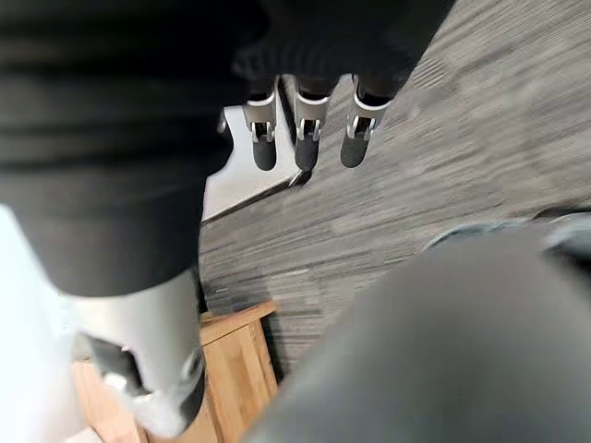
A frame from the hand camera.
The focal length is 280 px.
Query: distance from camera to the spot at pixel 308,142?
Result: The camera is 16.6 cm from the spot at pixel 308,142.
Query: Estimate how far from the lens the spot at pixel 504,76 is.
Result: It's about 48.2 cm away.
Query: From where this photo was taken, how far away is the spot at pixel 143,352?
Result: I'd estimate 7.0 cm.
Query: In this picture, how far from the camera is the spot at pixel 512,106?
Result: It's roughly 47.5 cm from the lens.
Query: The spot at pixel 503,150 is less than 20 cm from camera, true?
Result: no
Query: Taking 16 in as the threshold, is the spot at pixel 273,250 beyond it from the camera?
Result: yes
